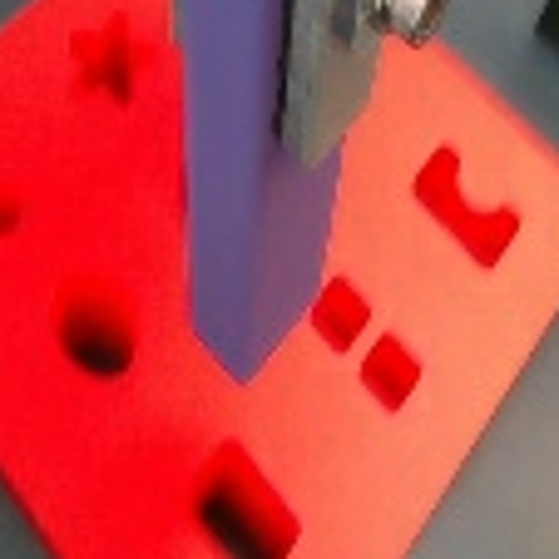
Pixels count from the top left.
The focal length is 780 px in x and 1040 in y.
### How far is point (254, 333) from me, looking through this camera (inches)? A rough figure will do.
approximately 8 in

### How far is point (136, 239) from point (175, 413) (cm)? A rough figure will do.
approximately 6 cm

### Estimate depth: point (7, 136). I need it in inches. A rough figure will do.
approximately 12 in

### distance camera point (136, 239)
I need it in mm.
approximately 299 mm

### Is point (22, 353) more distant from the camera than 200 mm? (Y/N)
Y

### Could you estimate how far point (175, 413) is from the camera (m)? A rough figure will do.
approximately 0.28 m

